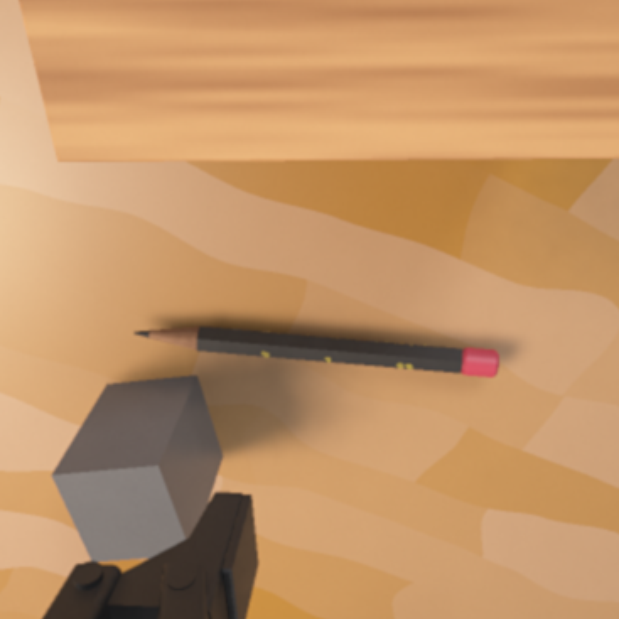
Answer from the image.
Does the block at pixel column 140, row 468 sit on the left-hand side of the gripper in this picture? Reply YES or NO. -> YES
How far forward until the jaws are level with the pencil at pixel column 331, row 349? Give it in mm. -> That'd be 75 mm.
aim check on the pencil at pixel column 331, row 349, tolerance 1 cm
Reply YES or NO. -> NO
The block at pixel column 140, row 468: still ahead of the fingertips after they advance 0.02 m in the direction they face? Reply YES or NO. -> YES
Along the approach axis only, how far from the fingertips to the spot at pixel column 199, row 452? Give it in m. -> 0.067 m more.
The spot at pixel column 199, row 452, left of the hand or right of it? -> The spot at pixel column 199, row 452? left.
